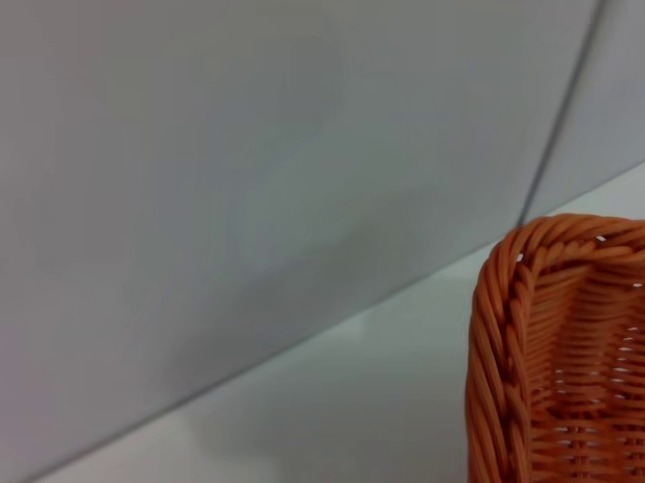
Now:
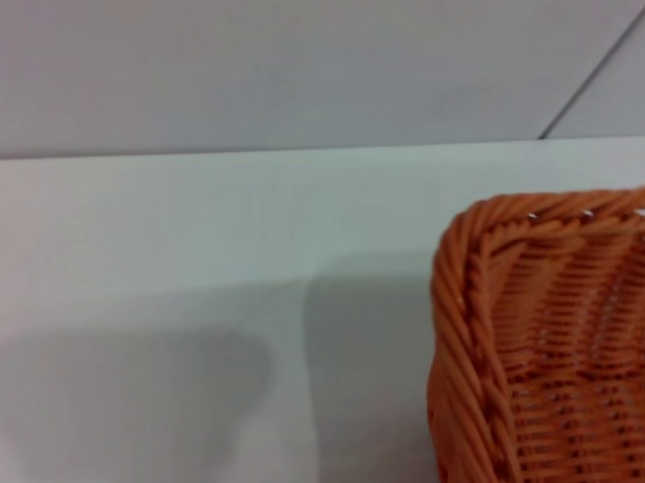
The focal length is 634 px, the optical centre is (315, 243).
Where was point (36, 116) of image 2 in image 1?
[7, 456]
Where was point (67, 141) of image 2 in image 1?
[50, 452]
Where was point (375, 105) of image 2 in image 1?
[335, 286]
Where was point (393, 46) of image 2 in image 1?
[324, 247]
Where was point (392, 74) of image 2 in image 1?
[337, 261]
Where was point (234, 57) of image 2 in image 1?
[165, 337]
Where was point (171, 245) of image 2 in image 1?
out of view
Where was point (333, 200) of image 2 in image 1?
[332, 390]
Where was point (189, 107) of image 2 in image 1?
[147, 382]
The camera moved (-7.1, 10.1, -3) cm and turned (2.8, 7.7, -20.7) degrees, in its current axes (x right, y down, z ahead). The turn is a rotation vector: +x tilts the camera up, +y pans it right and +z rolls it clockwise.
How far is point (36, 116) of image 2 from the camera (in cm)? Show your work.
Match in image 1: (7, 456)
Lens distortion: small
Corrected for the turn = (7, 456) rotated by (-2.8, -7.7, 20.7) degrees = (-180, 358)
Shift in y = 358 - 116 = 242 px
Pixels from centre = 358 - 243 = 115 px
Depth = (focal length * move down - pixels from centre * move ahead) / shift = (634 * 10.1 - 115 * (-3)) / 242 = (6403.4 - (-345)) / 242 = 6748.4 / 242 = 27.9 cm
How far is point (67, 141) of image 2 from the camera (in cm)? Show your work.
Match in image 1: (50, 452)
Lens distortion: small
Corrected for the turn = (50, 452) rotated by (-2.8, -7.7, 20.7) degrees = (-130, 370)
Shift in y = 370 - 141 = 229 px
Pixels from centre = 370 - 243 = 127 px
Depth = (focal length * move down - pixels from centre * move ahead) / shift = (634 * 10.1 - 127 * (-3)) / 229 = (6403.4 - (-381)) / 229 = 6784.4 / 229 = 29.6 cm
